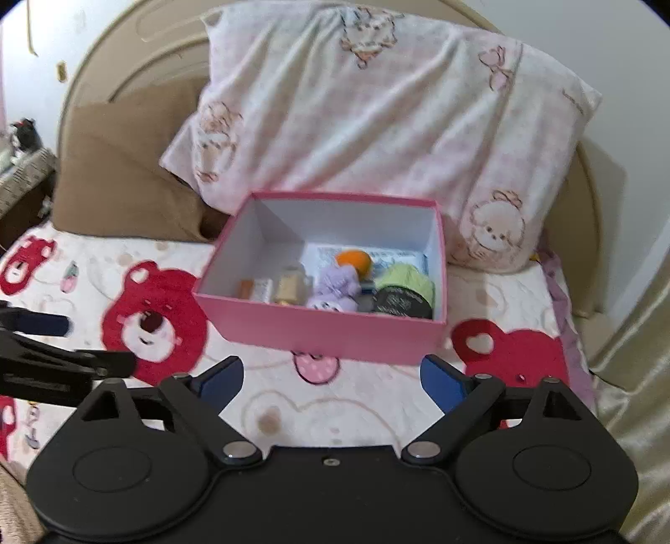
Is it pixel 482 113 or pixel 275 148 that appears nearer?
pixel 482 113

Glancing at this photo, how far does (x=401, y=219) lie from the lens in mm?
449

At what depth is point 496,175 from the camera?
0.379 m

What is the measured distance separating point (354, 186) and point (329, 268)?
0.140 meters

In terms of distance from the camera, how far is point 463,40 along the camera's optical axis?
0.984ft

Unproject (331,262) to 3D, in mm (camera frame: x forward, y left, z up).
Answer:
(466, -4, 43)

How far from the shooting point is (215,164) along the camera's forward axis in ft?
1.586

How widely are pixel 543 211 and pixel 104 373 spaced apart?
1.761ft

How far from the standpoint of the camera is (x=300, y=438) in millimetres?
327

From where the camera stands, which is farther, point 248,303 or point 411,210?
point 411,210

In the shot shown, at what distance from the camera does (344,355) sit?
1.266 feet

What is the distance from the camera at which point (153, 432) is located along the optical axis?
0.057m

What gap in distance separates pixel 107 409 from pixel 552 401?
0.131 metres

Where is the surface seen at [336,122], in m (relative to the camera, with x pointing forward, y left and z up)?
(0.419, -0.011, 0.253)

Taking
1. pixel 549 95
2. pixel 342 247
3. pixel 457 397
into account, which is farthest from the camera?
pixel 342 247

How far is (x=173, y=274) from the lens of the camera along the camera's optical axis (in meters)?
0.510

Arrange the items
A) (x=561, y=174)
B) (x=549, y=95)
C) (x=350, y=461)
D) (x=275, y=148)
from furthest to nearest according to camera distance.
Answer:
(x=275, y=148)
(x=561, y=174)
(x=549, y=95)
(x=350, y=461)

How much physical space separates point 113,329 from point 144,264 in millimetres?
155

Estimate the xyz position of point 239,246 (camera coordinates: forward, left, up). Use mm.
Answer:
(459, 136, 68)

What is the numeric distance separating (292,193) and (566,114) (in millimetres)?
440

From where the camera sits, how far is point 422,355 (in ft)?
1.140

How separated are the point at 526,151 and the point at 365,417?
0.417 metres

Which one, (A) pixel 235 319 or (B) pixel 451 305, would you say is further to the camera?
(B) pixel 451 305
